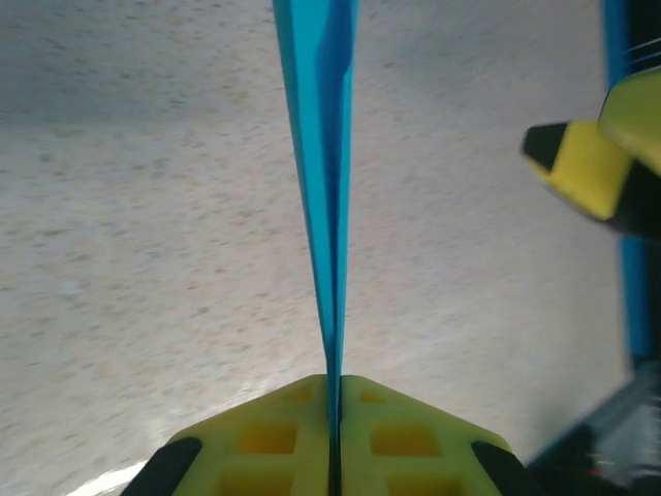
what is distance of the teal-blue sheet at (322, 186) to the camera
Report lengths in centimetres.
6.4

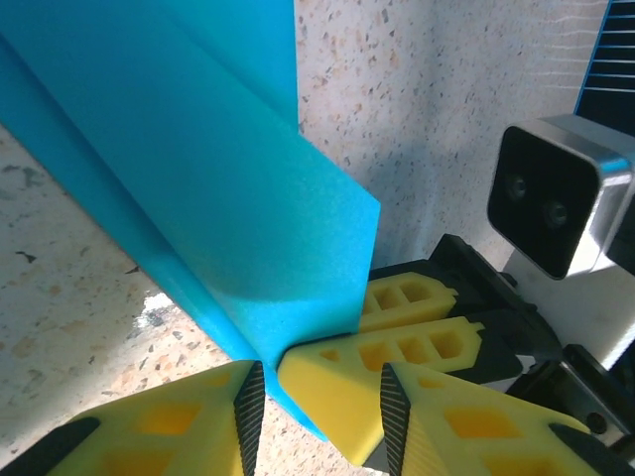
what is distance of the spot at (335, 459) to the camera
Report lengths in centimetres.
22.2

